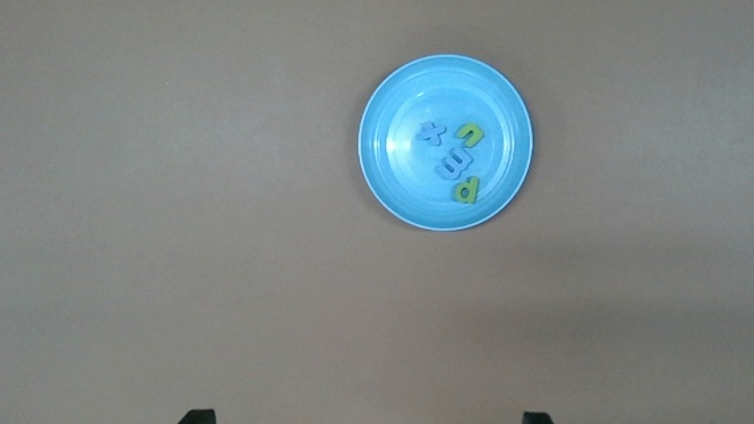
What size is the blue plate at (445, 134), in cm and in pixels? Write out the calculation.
Real span: about 20.0 cm
Edges: (445, 55), (445, 230)
Span in pixels = 230 - 55 = 175 px
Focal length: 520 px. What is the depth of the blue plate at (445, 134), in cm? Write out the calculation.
Depth = focal length * real span / span in pixels = 520 * 20.0 / 175 = 59.4 cm
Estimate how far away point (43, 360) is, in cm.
66.8
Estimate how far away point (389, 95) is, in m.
0.597
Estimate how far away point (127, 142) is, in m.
0.630
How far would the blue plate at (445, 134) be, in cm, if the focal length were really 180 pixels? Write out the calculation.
Depth = focal length * real span / span in pixels = 180 * 20.0 / 175 = 20.6 cm
